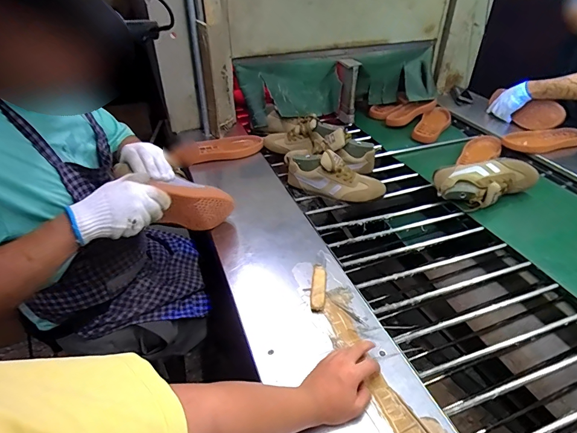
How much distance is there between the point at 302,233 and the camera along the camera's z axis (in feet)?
2.89

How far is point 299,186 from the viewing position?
1044mm

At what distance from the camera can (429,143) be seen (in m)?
1.31

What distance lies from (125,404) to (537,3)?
182.9 centimetres

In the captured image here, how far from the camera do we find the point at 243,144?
1215 mm

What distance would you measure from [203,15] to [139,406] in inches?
42.96

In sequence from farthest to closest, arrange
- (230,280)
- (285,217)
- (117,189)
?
(285,217) → (230,280) → (117,189)

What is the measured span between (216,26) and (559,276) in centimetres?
112.7

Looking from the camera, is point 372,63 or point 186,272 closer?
point 186,272

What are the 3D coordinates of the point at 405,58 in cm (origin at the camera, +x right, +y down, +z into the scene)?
(45.7, -61.7, 143.8)

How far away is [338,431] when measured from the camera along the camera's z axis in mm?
544

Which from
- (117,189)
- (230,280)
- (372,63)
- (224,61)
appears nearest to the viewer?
(117,189)

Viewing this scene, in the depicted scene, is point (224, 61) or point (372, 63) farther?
point (372, 63)

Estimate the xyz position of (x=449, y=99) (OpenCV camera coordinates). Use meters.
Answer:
(0.685, -0.500, 1.571)

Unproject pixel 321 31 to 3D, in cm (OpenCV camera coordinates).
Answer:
(11.4, -64.5, 128.3)

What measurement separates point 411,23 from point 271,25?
0.54 metres

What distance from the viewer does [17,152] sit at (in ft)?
2.13

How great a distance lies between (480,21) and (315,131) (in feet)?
2.88

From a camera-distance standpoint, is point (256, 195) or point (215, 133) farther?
point (215, 133)

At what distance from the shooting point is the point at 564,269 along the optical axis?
2.685ft

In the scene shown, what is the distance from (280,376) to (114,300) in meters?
0.46

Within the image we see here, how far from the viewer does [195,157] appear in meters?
1.18

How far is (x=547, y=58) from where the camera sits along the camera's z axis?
1.49m
